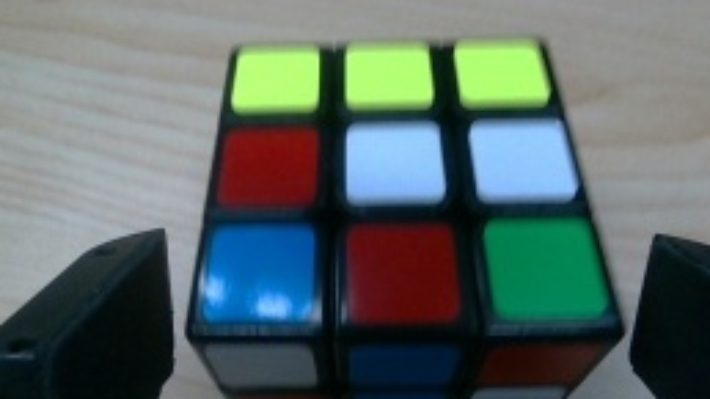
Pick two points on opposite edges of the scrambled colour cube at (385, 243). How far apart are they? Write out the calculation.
True span ≈ 5.5 cm
Edges: (200, 246), (599, 240)
Span in pixels = √((599 - 200)² + (246 - 240)²) = 399 px
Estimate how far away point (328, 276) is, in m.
0.072
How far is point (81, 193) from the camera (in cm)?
16.1
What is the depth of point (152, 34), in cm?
19.5
